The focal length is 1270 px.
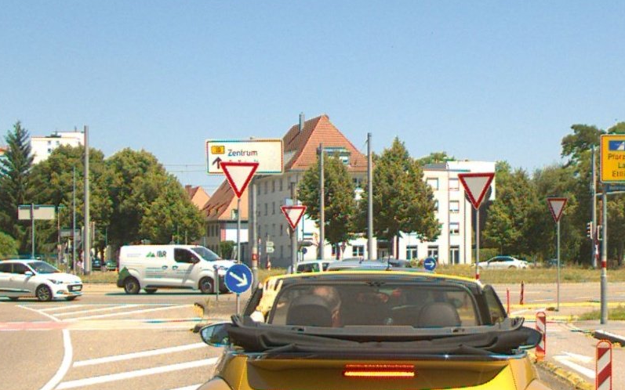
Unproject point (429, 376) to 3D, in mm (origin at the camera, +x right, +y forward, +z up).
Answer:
(476, 5122, -704)

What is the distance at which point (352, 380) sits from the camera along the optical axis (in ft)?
16.7

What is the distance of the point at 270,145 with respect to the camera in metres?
30.6

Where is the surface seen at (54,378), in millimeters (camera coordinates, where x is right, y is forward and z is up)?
(-3443, 17113, -2350)

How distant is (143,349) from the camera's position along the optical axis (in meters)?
21.9

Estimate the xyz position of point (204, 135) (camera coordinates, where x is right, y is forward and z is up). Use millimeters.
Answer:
(-2538, 30264, 1326)

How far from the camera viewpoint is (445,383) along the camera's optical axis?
5.05m

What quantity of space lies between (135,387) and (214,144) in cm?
1545

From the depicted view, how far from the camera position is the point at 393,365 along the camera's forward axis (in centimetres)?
502

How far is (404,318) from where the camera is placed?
6284mm

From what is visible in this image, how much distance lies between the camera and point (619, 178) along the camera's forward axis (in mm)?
30311

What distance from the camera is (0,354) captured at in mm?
22358

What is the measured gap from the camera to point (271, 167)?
100 feet
